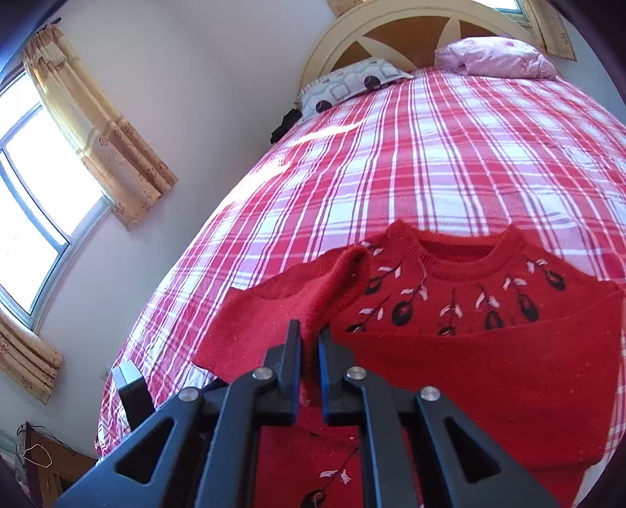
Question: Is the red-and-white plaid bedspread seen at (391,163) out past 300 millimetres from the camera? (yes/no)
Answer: yes

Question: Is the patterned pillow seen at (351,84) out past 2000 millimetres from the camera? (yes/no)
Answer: no

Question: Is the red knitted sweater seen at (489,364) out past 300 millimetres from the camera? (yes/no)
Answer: no

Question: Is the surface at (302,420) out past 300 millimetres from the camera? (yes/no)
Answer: no

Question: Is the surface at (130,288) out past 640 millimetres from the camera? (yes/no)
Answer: yes

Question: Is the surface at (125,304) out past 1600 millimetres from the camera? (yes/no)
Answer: no

